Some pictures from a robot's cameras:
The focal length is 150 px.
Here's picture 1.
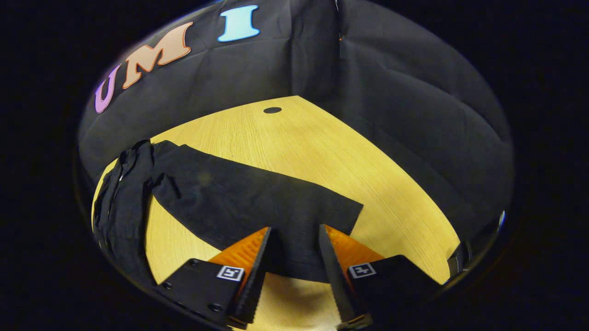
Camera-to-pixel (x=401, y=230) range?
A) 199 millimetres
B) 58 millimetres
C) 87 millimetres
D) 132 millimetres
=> D)
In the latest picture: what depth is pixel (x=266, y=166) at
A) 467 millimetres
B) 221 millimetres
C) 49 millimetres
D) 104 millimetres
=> B)
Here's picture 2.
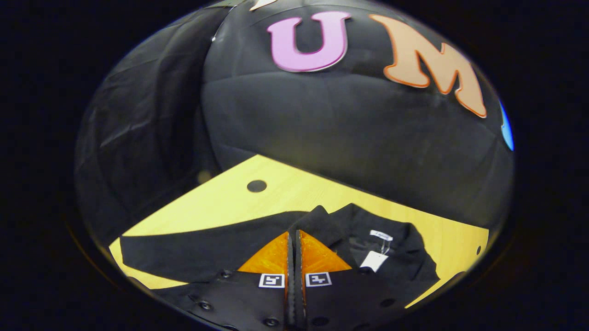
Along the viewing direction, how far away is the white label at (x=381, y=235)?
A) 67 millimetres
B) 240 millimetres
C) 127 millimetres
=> B)
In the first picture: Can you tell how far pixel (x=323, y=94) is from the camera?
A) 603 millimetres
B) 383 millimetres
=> A)
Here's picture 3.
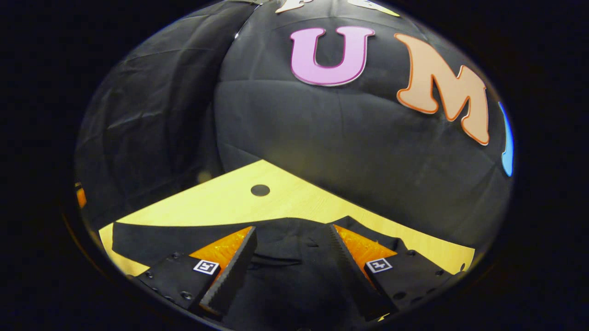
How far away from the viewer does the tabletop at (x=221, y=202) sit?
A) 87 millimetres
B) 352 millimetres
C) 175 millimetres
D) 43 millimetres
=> B)
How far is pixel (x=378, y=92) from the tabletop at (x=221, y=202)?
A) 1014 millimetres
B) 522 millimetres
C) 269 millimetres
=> B)
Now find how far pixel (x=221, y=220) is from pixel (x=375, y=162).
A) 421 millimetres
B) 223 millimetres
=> A)
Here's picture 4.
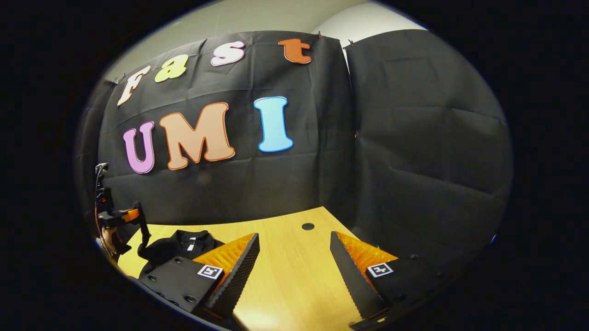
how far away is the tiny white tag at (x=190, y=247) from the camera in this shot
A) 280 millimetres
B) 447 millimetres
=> B)
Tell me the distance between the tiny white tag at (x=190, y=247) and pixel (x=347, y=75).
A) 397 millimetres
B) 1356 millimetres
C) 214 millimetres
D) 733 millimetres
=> B)
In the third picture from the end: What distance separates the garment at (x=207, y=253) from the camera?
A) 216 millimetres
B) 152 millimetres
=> A)
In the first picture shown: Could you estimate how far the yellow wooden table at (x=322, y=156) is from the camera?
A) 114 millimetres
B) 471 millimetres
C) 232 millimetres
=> C)
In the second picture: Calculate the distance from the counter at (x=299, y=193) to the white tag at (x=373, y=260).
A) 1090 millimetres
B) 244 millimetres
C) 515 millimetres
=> B)
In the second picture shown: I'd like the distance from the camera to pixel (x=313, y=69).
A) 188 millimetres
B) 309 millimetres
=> B)
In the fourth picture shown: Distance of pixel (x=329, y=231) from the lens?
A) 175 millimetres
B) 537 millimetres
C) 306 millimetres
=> B)
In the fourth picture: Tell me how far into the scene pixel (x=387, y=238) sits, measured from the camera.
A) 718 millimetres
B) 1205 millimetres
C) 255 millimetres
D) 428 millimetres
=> A)
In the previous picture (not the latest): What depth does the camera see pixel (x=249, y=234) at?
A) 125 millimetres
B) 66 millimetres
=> A)
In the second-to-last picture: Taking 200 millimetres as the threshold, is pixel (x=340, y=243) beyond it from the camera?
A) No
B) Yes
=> A)
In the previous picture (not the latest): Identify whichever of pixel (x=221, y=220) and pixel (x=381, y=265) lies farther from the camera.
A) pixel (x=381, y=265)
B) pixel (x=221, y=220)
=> B)
